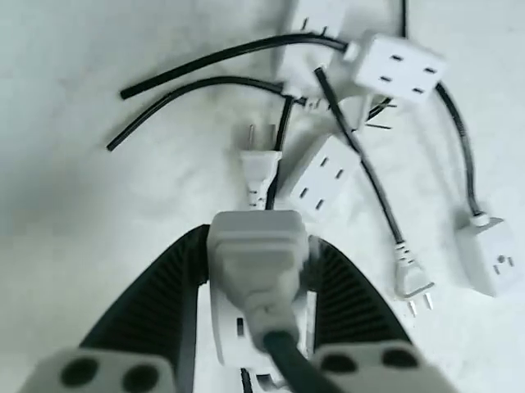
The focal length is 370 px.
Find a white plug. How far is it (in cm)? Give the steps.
Pixel: (320, 176)
Edge pixels: (299, 161), (340, 192)
Size in pixels = √((340 - 299)² + (192 - 161)²) = 51 px
True size ≈ 2.9 cm
Distance from the camera = focal length · true size / size in pixels = 370 · 2.9 / 51 = 21.0 cm
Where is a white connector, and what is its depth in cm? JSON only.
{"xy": [259, 164], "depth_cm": 21.1}
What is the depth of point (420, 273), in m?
0.247
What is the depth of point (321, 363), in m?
0.075
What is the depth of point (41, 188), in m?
0.201
